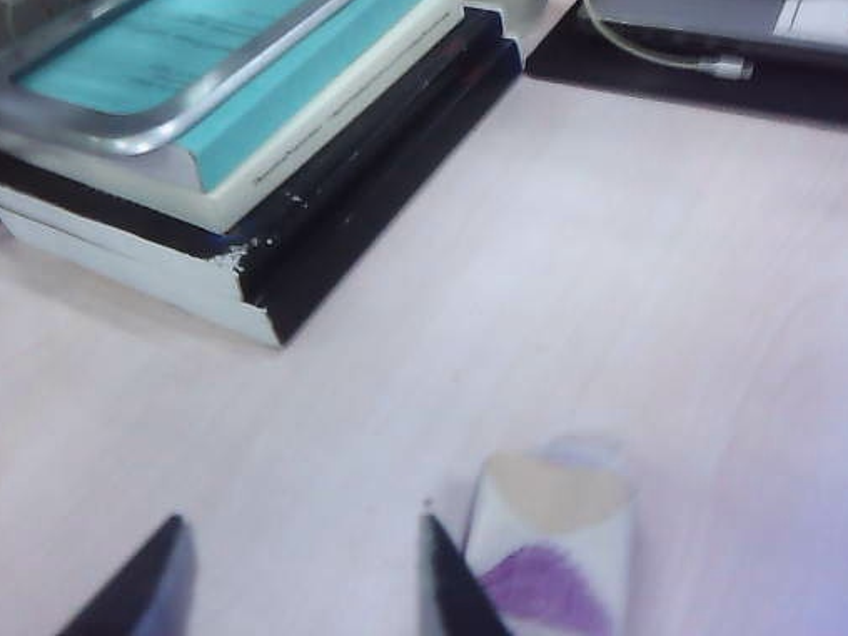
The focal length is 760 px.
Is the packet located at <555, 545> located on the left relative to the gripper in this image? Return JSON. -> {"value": false}
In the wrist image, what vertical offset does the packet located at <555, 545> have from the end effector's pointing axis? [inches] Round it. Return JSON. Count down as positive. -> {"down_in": 5}
